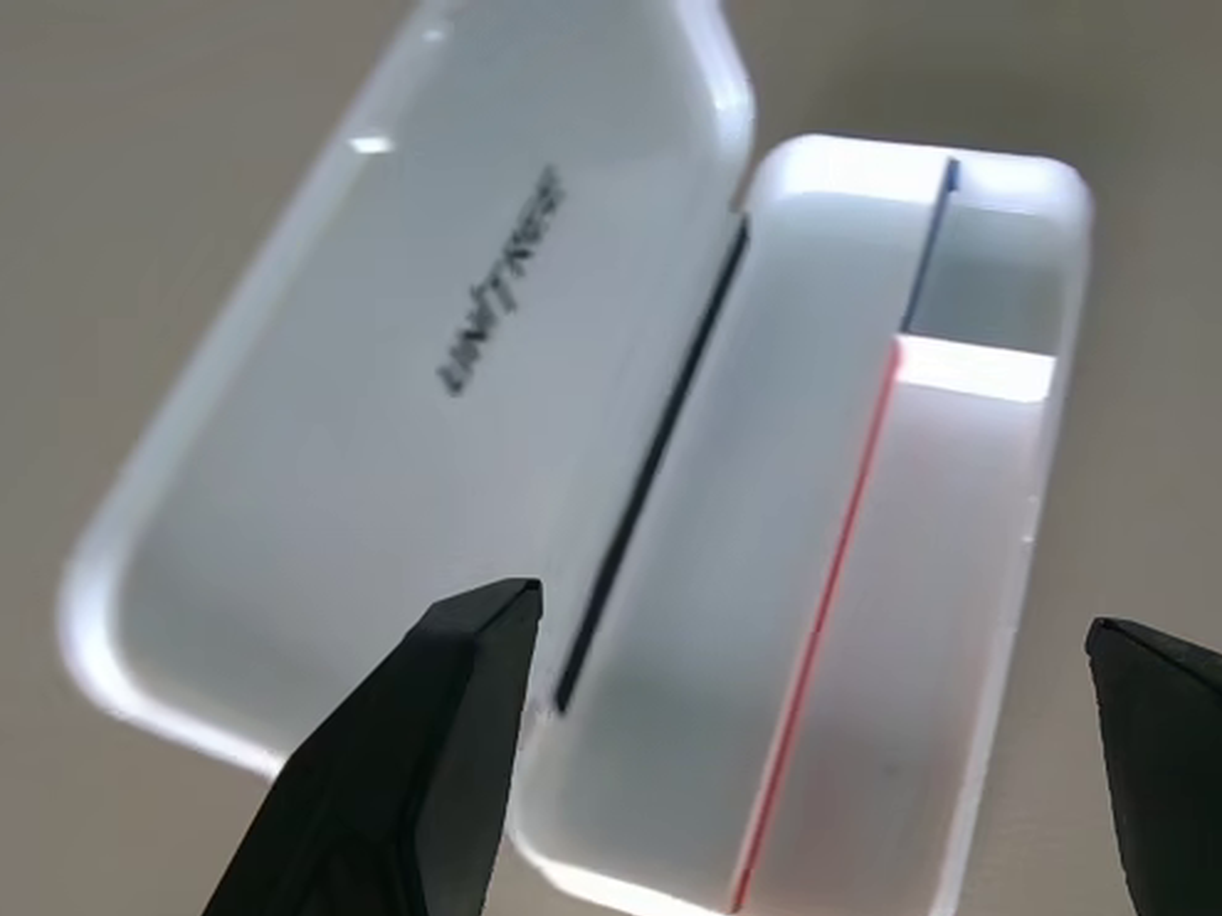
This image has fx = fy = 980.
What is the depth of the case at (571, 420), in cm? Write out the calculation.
Physical size ≈ 15.3 cm
Edges: (237, 293), (1024, 594)
Size in pixels = √((1024 − 237)² + (594 − 293)²) = 843 px
Distance = focal length × physical size ÷ size in pixels = 980 × 15.3 ÷ 843 = 17.8 cm
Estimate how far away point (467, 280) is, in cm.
17.9
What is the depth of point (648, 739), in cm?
20.3
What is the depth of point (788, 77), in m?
0.304
